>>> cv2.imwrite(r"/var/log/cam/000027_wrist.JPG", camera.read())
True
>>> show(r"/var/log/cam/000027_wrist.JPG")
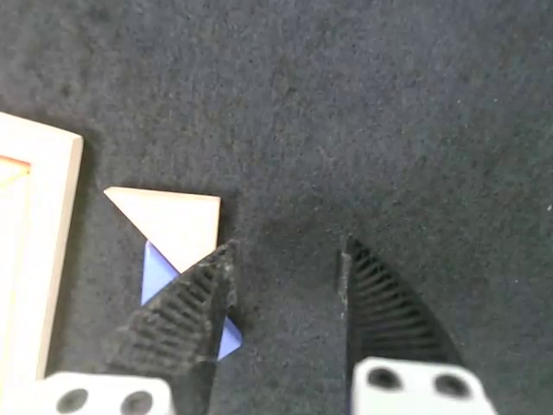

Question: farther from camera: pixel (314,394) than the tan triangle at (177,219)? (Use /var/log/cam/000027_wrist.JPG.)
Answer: yep

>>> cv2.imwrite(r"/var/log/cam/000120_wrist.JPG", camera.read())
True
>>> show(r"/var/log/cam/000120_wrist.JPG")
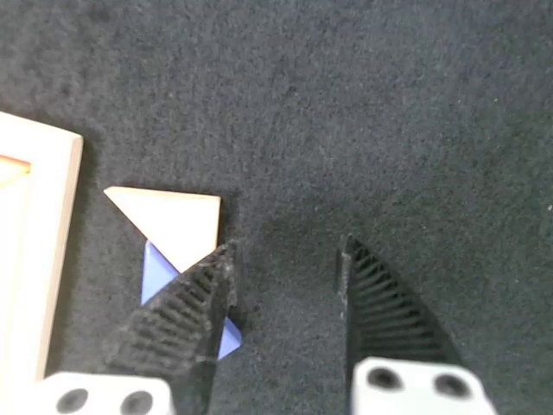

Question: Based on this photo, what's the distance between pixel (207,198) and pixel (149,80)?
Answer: 40 millimeters

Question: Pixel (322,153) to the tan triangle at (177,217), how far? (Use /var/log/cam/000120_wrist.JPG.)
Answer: 51 millimeters

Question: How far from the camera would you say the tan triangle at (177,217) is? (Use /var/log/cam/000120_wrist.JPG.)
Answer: 126 millimeters

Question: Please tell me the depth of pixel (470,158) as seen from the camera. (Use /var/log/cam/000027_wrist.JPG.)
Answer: 130 millimeters

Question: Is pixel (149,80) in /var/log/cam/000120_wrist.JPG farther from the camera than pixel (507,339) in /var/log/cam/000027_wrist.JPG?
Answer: nope

